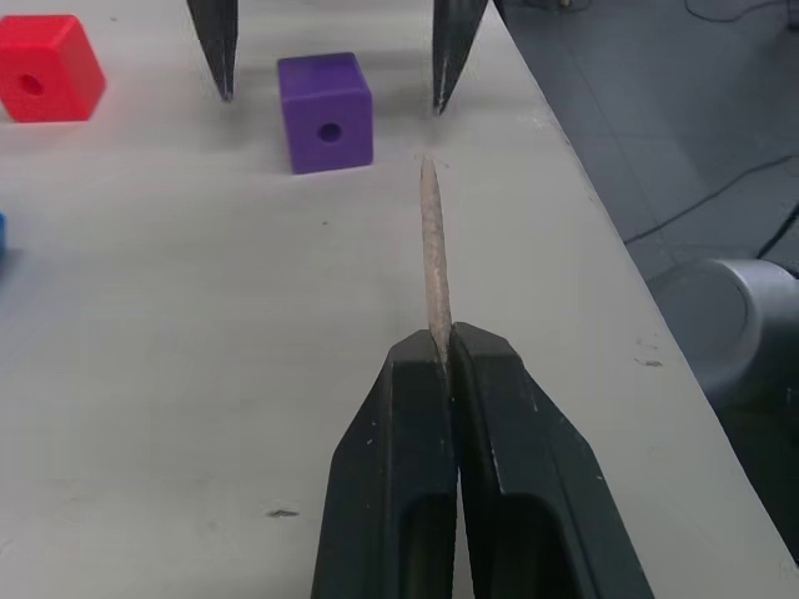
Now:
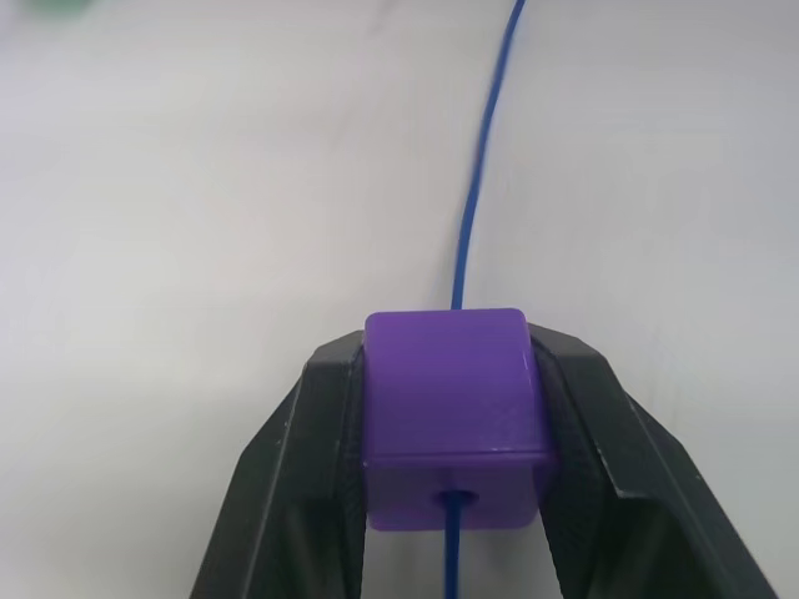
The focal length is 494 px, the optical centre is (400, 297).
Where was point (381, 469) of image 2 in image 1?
on the gripper
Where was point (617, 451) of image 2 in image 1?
on the gripper
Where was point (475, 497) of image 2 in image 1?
on the gripper
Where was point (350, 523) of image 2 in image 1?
on the gripper
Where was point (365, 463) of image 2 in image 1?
on the gripper
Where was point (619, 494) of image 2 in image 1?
on the gripper
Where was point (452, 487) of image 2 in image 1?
on the gripper
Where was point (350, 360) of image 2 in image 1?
on the gripper
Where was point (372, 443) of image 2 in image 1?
moved
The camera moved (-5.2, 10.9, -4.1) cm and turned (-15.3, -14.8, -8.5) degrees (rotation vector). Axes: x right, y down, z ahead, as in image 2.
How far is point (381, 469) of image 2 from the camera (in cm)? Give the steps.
In image 1: it moves with the camera, so can't triangulate
Estimated depth ~ 7.3 cm
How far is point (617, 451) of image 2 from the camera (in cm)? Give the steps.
In image 1: it moves with the camera, so can't triangulate
Estimated depth ~ 6.1 cm
